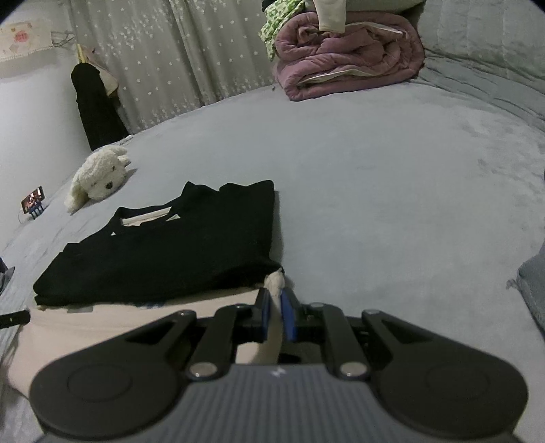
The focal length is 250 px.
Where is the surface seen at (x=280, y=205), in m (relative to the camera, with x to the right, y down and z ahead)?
(0.003, -0.032, 0.285)

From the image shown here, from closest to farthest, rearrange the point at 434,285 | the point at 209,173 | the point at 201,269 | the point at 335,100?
the point at 434,285, the point at 201,269, the point at 209,173, the point at 335,100

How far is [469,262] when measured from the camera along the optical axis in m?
0.157

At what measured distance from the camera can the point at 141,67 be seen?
1.807 m

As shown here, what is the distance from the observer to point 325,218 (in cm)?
24.7

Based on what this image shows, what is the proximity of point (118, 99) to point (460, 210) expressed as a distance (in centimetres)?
294.8

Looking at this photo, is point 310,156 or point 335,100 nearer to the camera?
point 310,156

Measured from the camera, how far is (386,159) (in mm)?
304

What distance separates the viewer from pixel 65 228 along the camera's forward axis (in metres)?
0.469

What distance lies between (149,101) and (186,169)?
88.77 inches

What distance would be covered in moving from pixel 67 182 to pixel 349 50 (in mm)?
1506

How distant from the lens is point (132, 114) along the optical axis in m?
2.109

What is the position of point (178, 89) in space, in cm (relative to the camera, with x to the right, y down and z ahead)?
(-95.7, -138.7, 201.1)

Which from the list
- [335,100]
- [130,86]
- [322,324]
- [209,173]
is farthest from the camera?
[130,86]

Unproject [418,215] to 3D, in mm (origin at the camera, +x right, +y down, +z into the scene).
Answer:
(133, -17, 213)

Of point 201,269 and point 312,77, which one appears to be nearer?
point 201,269

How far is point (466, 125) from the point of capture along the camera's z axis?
324 mm

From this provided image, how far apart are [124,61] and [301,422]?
113.66 inches

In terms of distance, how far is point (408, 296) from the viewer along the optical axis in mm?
157

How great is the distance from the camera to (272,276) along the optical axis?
0.565 feet

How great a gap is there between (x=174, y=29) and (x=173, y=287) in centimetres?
255.0

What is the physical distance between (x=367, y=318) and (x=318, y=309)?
2.1 cm

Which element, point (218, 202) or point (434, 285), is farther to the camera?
point (218, 202)
